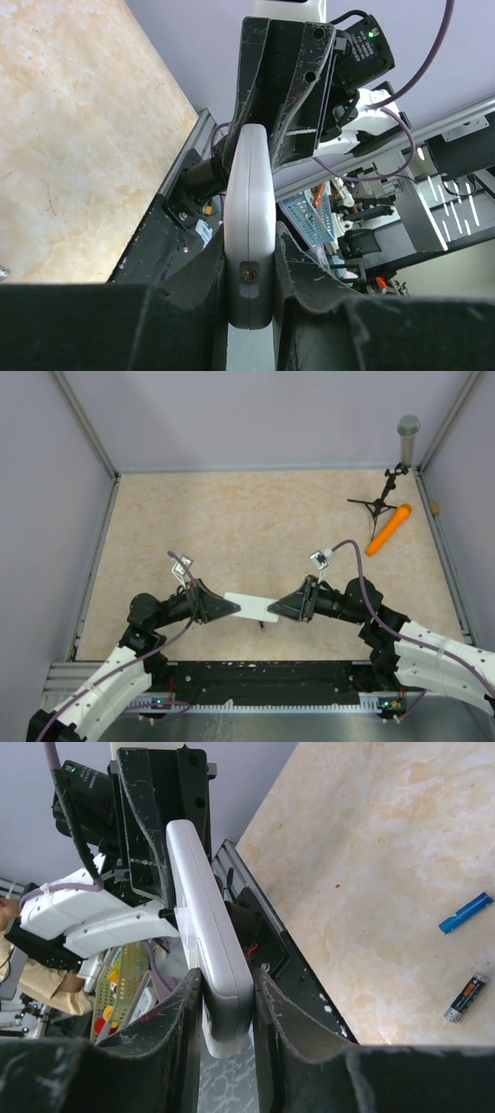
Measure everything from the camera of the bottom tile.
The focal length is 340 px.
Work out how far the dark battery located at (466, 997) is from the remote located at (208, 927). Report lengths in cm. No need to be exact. Approximately 22 cm.
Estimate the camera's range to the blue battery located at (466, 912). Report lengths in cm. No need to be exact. 27 cm.
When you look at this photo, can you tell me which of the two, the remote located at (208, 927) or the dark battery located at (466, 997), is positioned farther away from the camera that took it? The dark battery is further.
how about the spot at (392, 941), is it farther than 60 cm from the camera nope
